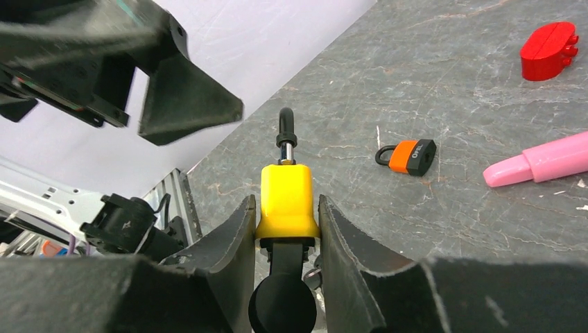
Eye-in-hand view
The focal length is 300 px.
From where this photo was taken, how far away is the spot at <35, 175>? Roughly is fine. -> 41 cm.
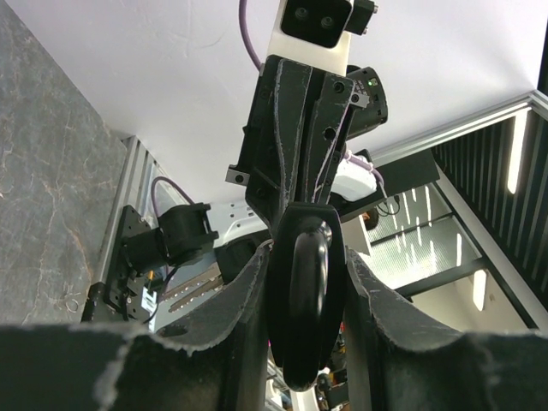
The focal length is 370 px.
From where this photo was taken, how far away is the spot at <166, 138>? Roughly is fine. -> 84 cm.
